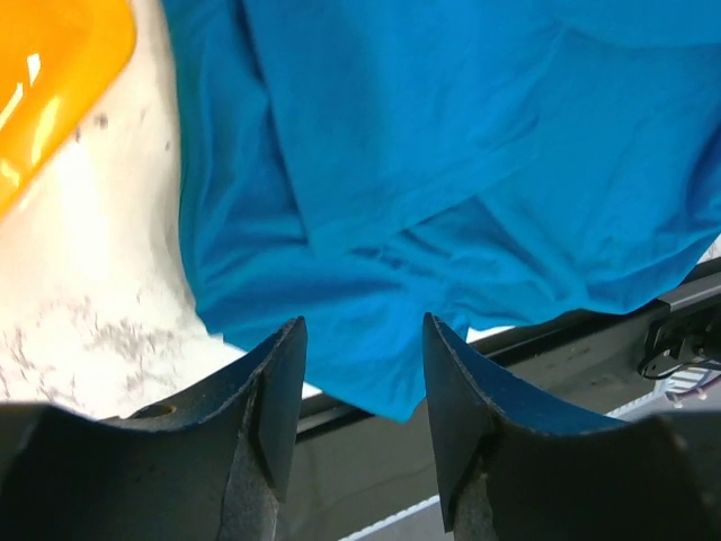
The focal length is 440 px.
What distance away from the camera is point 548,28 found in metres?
0.245

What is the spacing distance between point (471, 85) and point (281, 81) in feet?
0.343

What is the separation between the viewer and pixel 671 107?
32.5cm

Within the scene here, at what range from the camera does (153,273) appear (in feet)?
0.725

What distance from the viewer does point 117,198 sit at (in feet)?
0.661

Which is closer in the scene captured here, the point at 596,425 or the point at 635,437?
the point at 635,437

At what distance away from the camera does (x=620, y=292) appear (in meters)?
0.370

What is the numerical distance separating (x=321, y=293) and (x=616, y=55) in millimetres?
246

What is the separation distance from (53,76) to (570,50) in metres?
0.270

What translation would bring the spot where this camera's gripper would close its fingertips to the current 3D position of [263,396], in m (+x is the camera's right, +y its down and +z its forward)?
(-0.019, 0.006, -0.060)

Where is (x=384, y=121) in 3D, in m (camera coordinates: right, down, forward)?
(0.009, -0.075, 0.219)

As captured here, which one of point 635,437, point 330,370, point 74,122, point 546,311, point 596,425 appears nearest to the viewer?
point 635,437

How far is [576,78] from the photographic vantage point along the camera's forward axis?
27.9 centimetres

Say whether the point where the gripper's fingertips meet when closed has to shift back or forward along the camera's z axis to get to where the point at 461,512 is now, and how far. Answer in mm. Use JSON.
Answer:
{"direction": "back", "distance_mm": 59}

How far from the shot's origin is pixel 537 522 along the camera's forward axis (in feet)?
0.188

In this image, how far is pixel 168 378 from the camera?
0.246m

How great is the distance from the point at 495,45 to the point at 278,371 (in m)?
0.216

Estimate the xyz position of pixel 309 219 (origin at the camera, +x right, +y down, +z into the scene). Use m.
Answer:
(-0.029, -0.027, 0.225)

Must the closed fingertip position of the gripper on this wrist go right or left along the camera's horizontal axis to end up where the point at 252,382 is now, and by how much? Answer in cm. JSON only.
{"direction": "left", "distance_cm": 2.2}

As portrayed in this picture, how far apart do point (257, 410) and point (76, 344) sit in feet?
0.598

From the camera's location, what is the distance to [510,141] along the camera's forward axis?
26.7 centimetres

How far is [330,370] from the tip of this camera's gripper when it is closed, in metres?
0.140

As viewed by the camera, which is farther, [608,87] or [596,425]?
[608,87]

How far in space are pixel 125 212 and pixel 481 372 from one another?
182 mm

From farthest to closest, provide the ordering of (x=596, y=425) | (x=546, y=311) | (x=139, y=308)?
1. (x=546, y=311)
2. (x=139, y=308)
3. (x=596, y=425)

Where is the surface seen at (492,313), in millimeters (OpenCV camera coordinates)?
(93, 31, 326)

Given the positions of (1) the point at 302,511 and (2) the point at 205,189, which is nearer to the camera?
(2) the point at 205,189
